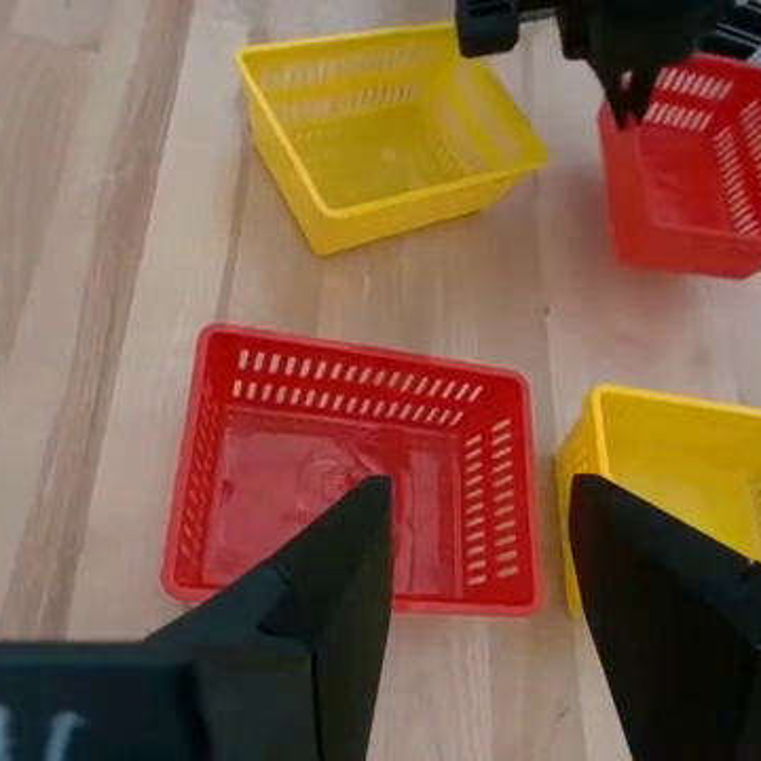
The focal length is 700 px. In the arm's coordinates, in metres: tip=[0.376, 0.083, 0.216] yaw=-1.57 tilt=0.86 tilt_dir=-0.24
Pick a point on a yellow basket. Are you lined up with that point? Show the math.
Yellow basket: pixel (396, 140)
Where the gripper would land, going straight down: (308, 650)
Offset right in the picture ≈ 0.034 m
Offset up in the picture ≈ 0.305 m
Picture right, in the arm's axes = (cos(yaw), sin(yaw)) = (cos(-1.57), sin(-1.57)) = (0.001, -1.000)
Picture up, in the arm's axes = (-sin(yaw), cos(yaw)) = (1.000, 0.001)
Move = offset right * picture right + offset up * picture up = 0.034 * (0.001, -1.000) + 0.305 * (1.000, 0.001) = (0.305, -0.034) m
Target = tip + move = (0.376, 0.083) + (0.305, -0.034) = (0.681, 0.049) m
Distance to move = sqrt(0.305^2 + (-0.034)^2) = 0.307 m
Lined up (within 0.02 m)? 0.307 >= 0.02, so no
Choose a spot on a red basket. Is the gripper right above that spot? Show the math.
Red basket: pixel (711, 210)
Where the gripper would land, going straight down: (308, 650)
Offset right in the picture ≈ 0.247 m
Offset up in the picture ≈ 0.281 m
Picture right, in the arm's axes = (cos(yaw), sin(yaw)) = (cos(-1.57), sin(-1.57)) = (0.001, -1.000)
Picture up, in the arm's axes = (-sin(yaw), cos(yaw)) = (1.000, 0.001)
Move = offset right * picture right + offset up * picture up = 0.247 * (0.001, -1.000) + 0.281 * (1.000, 0.001) = (0.281, -0.247) m
Target = tip + move = (0.376, 0.083) + (0.281, -0.247) = (0.657, -0.164) m
Distance to move = sqrt(0.281^2 + (-0.247)^2) = 0.374 m
Lined up (within 0.02 m)? 0.374 >= 0.02, so no
